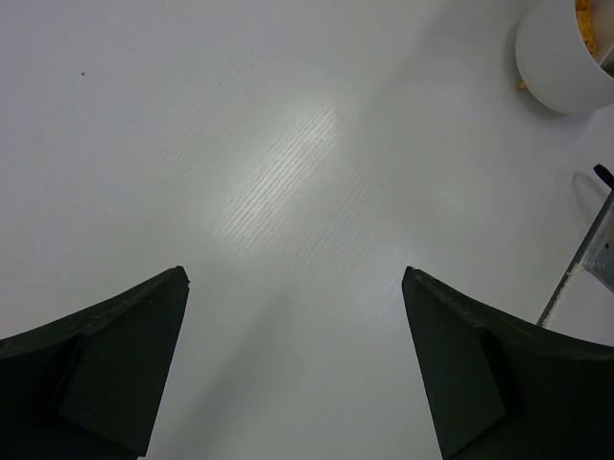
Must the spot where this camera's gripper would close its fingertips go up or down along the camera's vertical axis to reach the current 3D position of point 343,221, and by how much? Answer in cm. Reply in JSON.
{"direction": "up", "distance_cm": 2.7}

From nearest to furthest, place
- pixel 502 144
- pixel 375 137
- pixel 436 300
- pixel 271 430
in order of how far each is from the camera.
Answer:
pixel 436 300
pixel 271 430
pixel 375 137
pixel 502 144

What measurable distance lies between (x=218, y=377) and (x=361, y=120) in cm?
29.5

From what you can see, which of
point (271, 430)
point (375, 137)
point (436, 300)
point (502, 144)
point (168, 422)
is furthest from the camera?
point (502, 144)

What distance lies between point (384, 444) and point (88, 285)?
0.325 metres

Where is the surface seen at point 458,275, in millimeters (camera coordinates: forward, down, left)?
(417, 50, -164)

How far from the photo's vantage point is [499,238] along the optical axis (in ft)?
1.422

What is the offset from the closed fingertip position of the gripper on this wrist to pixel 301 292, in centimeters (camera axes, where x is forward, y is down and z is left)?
(22.4, 4.3, 0.2)

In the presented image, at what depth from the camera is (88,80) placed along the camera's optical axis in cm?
33.9

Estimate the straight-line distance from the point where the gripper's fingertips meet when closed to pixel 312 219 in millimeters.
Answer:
234

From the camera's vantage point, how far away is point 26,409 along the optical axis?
6.7cm

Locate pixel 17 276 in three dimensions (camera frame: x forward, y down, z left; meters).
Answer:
(0.315, 0.039, 0.248)

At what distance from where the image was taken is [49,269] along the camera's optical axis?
1.053 feet

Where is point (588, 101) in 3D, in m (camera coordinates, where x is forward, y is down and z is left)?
(0.406, -0.141, -0.303)

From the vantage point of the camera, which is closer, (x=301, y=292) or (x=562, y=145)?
(x=301, y=292)

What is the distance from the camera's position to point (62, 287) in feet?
1.057

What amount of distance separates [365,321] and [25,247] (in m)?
0.317

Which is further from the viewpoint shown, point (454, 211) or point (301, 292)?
point (454, 211)

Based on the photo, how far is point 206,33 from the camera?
1.209 ft

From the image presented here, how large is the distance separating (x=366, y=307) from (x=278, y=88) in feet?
0.791

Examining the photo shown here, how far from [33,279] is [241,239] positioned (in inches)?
7.05

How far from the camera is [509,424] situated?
0.072 meters

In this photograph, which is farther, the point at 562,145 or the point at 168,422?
the point at 562,145

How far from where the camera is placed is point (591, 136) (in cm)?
47.8

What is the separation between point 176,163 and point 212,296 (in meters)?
0.130

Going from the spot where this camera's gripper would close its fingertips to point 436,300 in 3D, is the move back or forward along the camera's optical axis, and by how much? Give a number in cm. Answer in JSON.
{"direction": "back", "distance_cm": 3.9}

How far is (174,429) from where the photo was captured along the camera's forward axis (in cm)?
33.5
